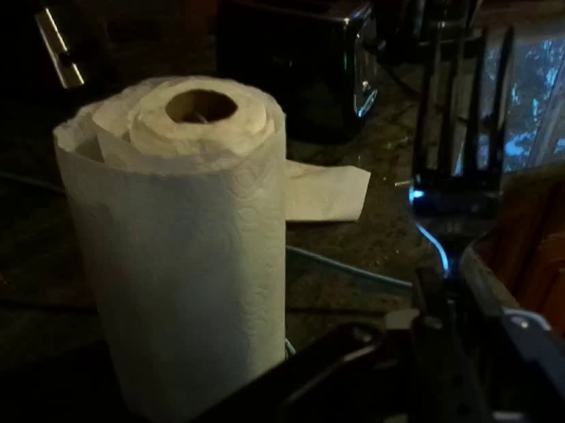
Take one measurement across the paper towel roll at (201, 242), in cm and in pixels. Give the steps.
Actual size ≈ 13.2 cm
Opposite edges: (88, 273), (283, 221)
Size in pixels = √((283 - 88)² + (273 - 221)²) = 202 px
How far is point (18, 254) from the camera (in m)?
0.599
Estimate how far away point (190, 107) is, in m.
0.315
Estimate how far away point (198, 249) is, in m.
0.301
